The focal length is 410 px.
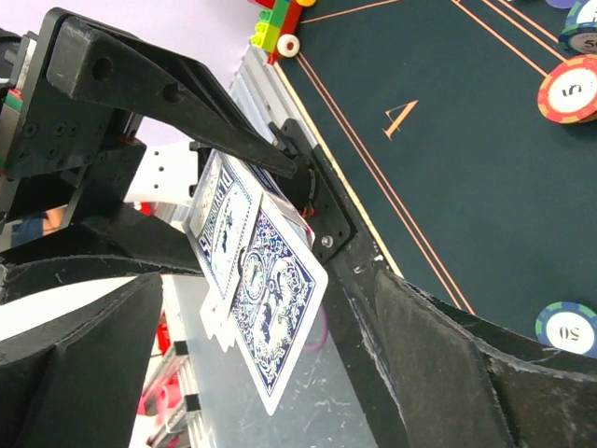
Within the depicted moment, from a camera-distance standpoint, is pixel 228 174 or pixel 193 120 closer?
pixel 193 120

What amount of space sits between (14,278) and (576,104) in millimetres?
319

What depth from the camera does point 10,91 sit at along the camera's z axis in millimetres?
127

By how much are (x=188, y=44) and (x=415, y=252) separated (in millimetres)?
475

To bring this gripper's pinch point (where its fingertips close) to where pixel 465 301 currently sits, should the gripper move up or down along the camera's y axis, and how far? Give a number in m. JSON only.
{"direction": "down", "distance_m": 0.034}

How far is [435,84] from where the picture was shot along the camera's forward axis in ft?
1.222

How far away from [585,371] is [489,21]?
34.4 cm

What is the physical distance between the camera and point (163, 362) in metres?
0.880

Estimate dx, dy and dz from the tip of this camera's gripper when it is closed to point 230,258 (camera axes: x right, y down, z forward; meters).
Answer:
(-0.018, -0.013, 0.033)

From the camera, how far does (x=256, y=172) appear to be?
18.6 cm

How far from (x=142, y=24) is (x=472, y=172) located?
49.6 centimetres

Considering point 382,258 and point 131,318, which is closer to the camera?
point 131,318

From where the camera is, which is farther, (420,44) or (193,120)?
(420,44)

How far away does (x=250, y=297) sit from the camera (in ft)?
0.538

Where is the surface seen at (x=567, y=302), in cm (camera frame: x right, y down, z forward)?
(17.2, 5.1, 27.0)

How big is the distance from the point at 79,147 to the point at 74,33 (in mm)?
55

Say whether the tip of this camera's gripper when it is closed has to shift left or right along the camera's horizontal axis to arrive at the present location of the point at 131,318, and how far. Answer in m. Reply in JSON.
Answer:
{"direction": "left", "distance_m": 0.034}

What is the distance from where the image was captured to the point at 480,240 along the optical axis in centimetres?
33.0

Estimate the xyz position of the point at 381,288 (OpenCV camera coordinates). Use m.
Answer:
(0.027, 0.021, 0.135)

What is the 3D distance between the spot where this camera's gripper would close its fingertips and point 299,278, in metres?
0.020

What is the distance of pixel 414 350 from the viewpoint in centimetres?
10.4

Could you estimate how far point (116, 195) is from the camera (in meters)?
0.213

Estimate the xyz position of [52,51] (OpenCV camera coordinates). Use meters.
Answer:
(-0.079, -0.055, 0.124)

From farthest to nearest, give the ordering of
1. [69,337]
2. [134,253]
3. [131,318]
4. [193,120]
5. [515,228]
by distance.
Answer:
[515,228] → [134,253] → [193,120] → [131,318] → [69,337]

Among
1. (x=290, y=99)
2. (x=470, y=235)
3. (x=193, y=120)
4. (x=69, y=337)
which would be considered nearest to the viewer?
(x=69, y=337)

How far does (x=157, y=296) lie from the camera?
13.2 centimetres

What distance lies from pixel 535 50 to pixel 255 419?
0.540 metres
